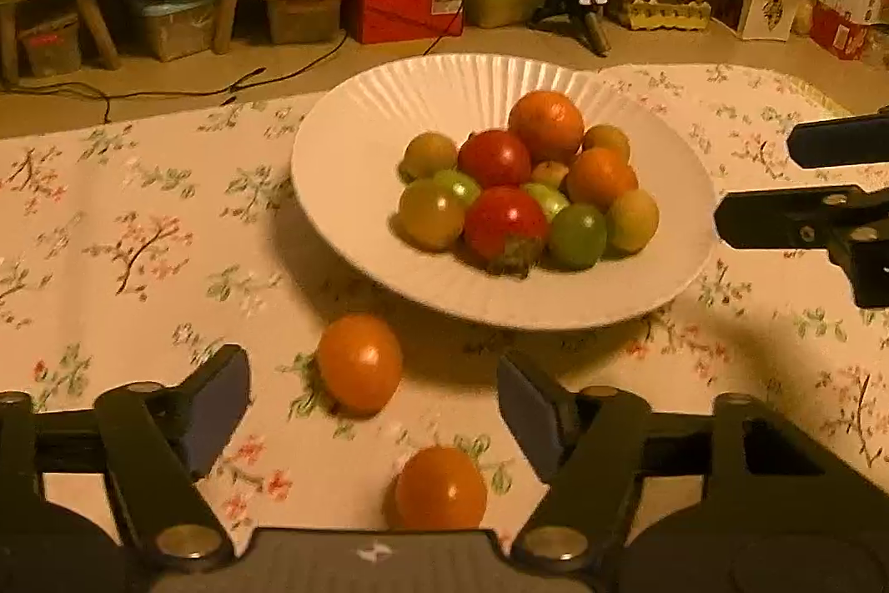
- Tell me the move, in the camera's own directions (left/right, up/down, forward/back), that brings the white plate seen at (352,138) to where the orange tomato seen at (357,349) is.
- right 0 cm, then down 9 cm, then back 9 cm
- Can you tell me if the orange tomato seen at (357,349) is narrow enough for a gripper that opens to 2 cm?
- no
